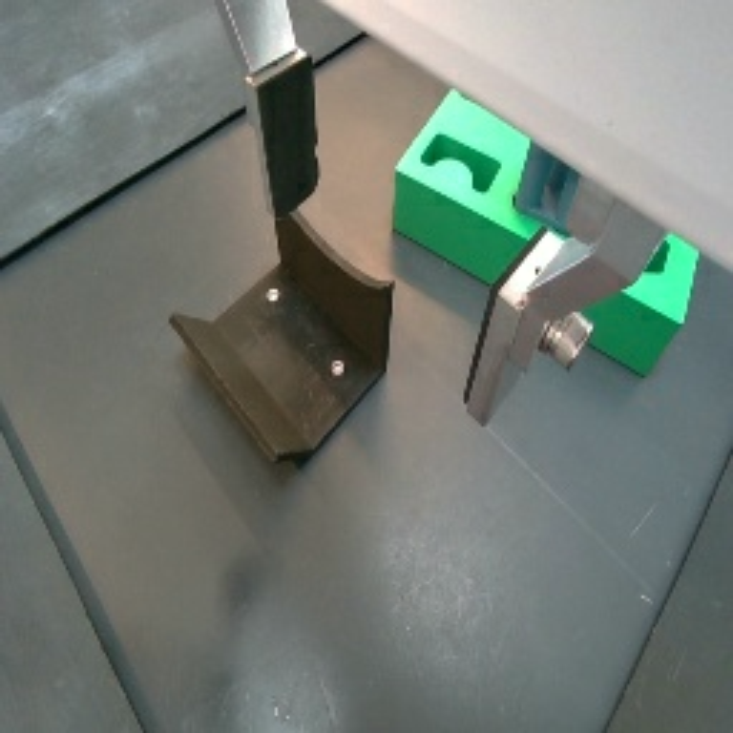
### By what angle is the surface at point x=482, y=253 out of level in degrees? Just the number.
90

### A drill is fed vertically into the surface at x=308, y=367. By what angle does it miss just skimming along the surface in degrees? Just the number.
89

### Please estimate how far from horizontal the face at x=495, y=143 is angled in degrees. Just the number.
1

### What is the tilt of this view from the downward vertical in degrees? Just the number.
35

